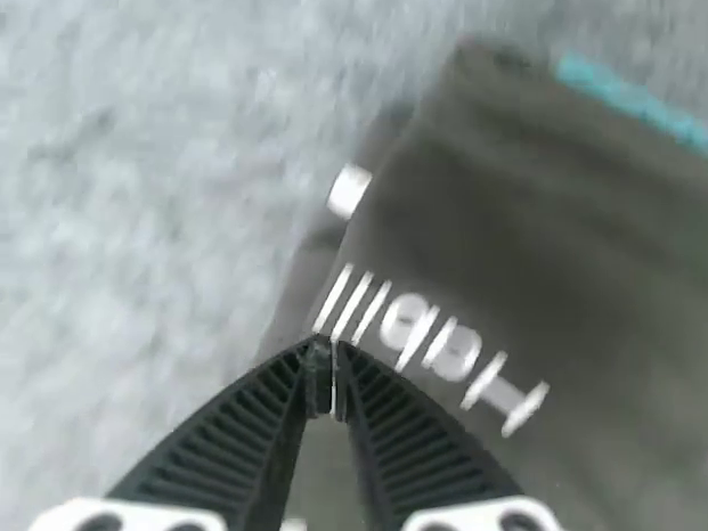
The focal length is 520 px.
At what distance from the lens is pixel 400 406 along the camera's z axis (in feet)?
0.345

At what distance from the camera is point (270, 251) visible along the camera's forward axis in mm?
168

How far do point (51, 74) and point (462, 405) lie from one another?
154 millimetres

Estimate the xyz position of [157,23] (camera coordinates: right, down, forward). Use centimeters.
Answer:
(-5.5, -6.7, 14.4)

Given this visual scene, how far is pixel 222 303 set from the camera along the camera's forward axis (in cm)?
17.5

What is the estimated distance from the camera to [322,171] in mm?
159

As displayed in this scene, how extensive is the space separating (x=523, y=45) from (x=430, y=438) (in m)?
0.111

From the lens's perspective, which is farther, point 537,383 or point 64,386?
point 64,386

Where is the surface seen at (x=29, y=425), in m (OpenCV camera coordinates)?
(-0.121, 0.060, 0.193)

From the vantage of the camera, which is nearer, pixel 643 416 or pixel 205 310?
pixel 643 416

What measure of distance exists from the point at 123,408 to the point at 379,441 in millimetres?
131

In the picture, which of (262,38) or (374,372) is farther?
(262,38)

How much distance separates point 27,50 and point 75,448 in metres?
0.141

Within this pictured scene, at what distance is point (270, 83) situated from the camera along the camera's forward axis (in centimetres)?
14.9

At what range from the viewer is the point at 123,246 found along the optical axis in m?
0.167

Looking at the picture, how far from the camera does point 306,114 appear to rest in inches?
6.00

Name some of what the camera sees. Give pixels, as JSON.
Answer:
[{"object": "teal label", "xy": [629, 103]}, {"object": "folded dark shirt", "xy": [550, 255]}]

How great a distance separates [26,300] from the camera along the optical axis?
0.174 meters
